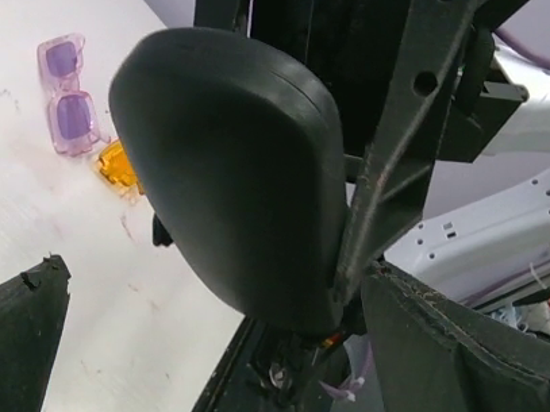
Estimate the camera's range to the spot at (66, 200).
Approx. 47.0 cm.
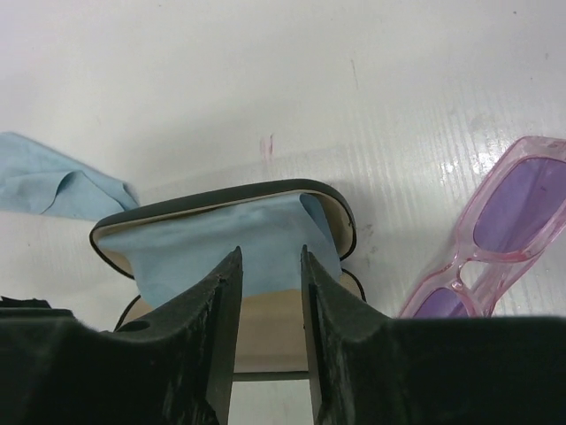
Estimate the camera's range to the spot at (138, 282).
Approx. 23.2 cm.
